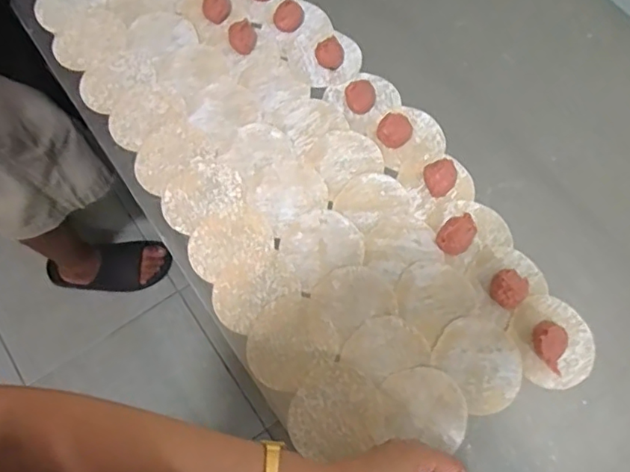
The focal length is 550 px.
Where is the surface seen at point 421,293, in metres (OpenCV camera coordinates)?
(0.103, 0.056, 0.535)

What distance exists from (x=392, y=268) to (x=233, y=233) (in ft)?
0.540

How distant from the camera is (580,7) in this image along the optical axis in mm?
636

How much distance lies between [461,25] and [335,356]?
16.36 inches

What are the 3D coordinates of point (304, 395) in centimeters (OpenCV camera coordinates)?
(-0.9, 14.5, 50.3)

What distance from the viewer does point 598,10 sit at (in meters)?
0.647

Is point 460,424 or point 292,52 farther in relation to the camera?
point 292,52

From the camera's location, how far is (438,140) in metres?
0.601

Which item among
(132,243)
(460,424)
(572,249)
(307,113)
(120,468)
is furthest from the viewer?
(132,243)

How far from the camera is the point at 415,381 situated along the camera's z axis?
1.653 ft

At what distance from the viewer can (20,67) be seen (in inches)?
42.87

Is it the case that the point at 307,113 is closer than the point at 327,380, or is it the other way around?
the point at 327,380

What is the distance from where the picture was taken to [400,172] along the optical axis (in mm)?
585

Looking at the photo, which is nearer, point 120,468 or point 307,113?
point 120,468

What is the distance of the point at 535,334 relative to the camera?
503mm

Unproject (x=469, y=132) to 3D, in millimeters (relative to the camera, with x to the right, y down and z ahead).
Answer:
(170, -114, 602)

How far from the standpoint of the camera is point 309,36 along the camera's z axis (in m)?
0.655

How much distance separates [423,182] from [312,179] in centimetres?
11.7

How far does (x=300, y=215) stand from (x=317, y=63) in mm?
189

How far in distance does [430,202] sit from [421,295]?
0.332ft

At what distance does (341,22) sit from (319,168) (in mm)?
204

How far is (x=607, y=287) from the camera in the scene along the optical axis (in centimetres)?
53.2

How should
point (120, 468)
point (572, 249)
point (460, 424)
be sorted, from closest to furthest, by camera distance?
point (120, 468), point (460, 424), point (572, 249)
